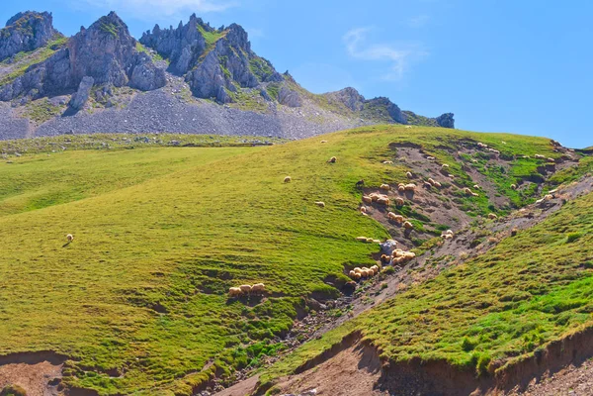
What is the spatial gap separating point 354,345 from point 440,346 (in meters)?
7.25

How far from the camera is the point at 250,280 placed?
49000mm

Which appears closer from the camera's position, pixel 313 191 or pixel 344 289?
pixel 344 289

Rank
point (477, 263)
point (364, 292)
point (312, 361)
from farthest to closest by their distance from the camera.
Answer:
point (364, 292), point (477, 263), point (312, 361)

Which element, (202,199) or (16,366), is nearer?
(16,366)

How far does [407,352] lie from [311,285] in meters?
23.7

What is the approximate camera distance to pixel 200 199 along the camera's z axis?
244ft

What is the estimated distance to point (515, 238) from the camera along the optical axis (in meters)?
44.1

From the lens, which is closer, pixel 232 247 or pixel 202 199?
pixel 232 247

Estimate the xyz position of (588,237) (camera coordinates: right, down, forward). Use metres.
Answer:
(18.34, 2.45, 34.88)

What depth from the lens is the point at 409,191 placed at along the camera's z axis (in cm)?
7512

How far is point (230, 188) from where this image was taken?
78375mm

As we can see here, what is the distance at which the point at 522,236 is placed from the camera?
43.6 m

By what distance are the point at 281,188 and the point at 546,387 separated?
5785 cm

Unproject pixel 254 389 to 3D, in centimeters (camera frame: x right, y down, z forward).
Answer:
(-241, 1099, 3191)

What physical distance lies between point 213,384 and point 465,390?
1967 cm

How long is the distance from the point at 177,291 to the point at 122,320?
5941 millimetres

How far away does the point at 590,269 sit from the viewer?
28.6 meters

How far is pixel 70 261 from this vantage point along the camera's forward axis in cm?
5394

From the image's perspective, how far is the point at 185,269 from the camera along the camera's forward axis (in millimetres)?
50312

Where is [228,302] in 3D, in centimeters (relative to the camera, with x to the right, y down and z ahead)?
(-563, 868, 4622)

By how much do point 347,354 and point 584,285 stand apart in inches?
489

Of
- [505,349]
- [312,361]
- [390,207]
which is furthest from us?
[390,207]
